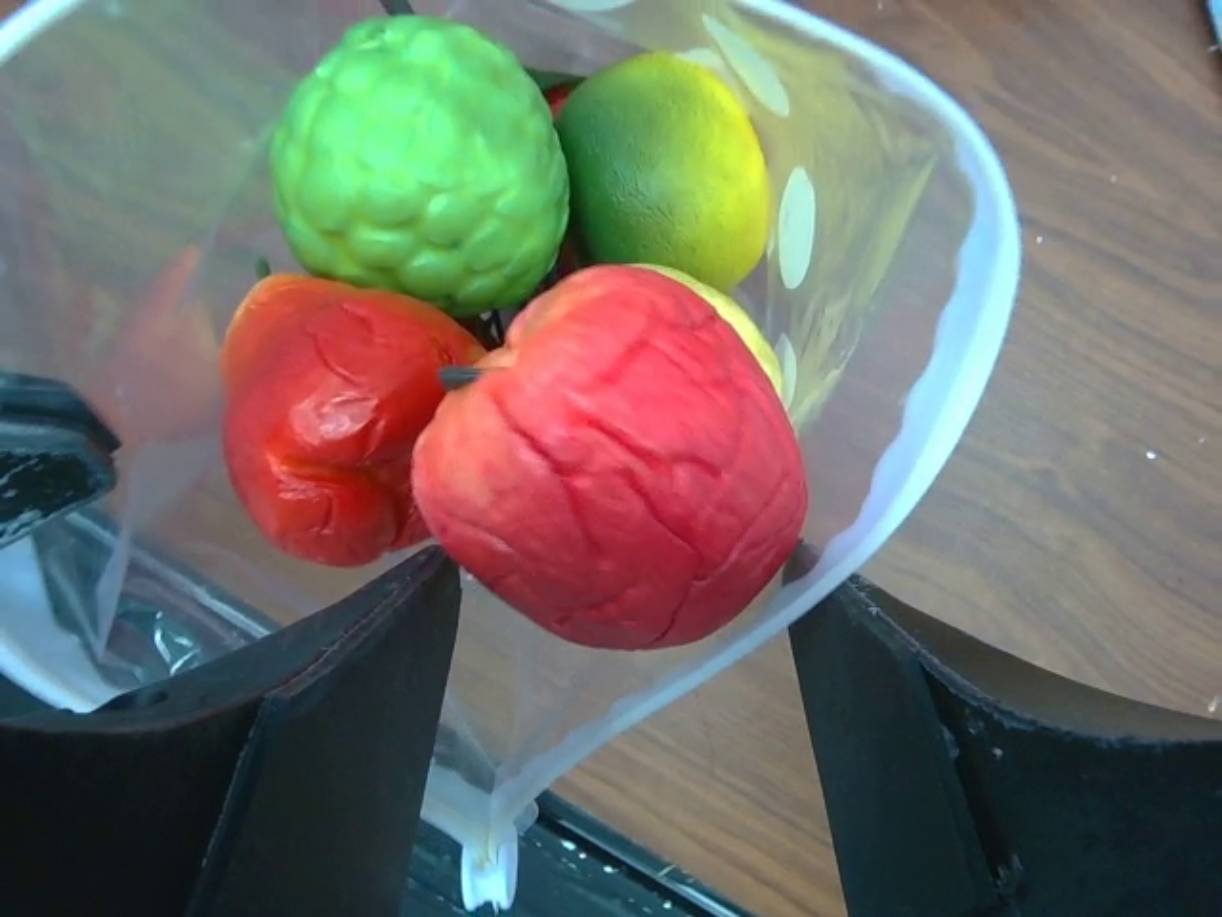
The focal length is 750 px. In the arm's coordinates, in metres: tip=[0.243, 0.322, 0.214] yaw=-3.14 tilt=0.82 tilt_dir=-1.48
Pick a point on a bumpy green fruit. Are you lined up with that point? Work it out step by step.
Bumpy green fruit: at (422, 176)
Going straight down, the gripper lands at: (619, 560)
Error right in the picture ≈ -0.046 m
Error up in the picture ≈ 0.082 m
Picture right, in the arm's axes = (cos(yaw), sin(yaw)) = (cos(-3.14), sin(-3.14)) = (-1.000, -0.002)
Picture up, in the arm's axes = (-sin(yaw), cos(yaw)) = (0.002, -1.000)
Move = error right * picture right + error up * picture up = -0.046 * (-1.000, -0.002) + 0.082 * (0.002, -1.000) = (0.046, -0.082) m
New position = tip + move = (0.243, 0.322) + (0.046, -0.082) = (0.289, 0.240) m
Distance to move = sqrt(0.046^2 + (-0.082)^2) = 0.094 m
Lined up (within 0.02 m)? 0.094 >= 0.02, so no
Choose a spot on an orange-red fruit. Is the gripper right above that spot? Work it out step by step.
Orange-red fruit: at (613, 478)
Going straight down, the gripper lands at: (619, 560)
Error right in the picture ≈ 0.004 m
Error up in the picture ≈ 0.020 m
Picture right, in the arm's axes = (cos(yaw), sin(yaw)) = (cos(-3.14), sin(-3.14)) = (-1.000, -0.002)
Picture up, in the arm's axes = (-sin(yaw), cos(yaw)) = (0.002, -1.000)
Move = error right * picture right + error up * picture up = 0.004 * (-1.000, -0.002) + 0.020 * (0.002, -1.000) = (-0.004, -0.020) m
New position = tip + move = (0.243, 0.322) + (-0.004, -0.020) = (0.239, 0.302) m
Distance to move = sqrt((-0.004)^2 + (-0.020)^2) = 0.02040 m
Lined up (within 0.02 m)? 0.02040 >= 0.02, so no
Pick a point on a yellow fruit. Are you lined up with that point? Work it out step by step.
Yellow fruit: at (669, 170)
Going straight down, the gripper lands at: (619, 560)
Error right in the picture ≈ 0.007 m
Error up in the picture ≈ 0.092 m
Picture right, in the arm's axes = (cos(yaw), sin(yaw)) = (cos(-3.14), sin(-3.14)) = (-1.000, -0.002)
Picture up, in the arm's axes = (-sin(yaw), cos(yaw)) = (0.002, -1.000)
Move = error right * picture right + error up * picture up = 0.007 * (-1.000, -0.002) + 0.092 * (0.002, -1.000) = (-0.007, -0.092) m
New position = tip + move = (0.243, 0.322) + (-0.007, -0.092) = (0.236, 0.230) m
Distance to move = sqrt((-0.007)^2 + (-0.092)^2) = 0.092 m
Lined up (within 0.02 m)? 0.092 >= 0.02, so no
